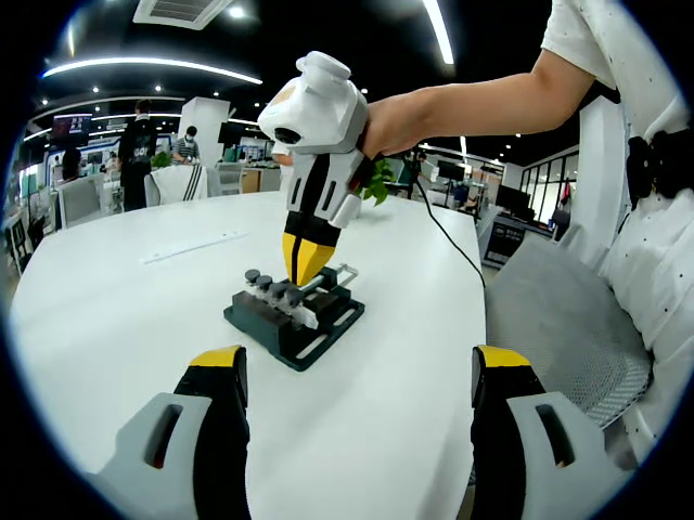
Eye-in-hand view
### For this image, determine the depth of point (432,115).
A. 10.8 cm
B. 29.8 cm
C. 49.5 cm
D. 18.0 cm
D

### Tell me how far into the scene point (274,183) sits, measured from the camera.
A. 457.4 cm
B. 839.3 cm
A

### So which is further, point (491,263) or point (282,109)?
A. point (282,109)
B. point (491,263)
B

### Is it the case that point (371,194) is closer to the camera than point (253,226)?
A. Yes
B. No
B

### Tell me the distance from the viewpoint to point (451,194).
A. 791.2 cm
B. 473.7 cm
B

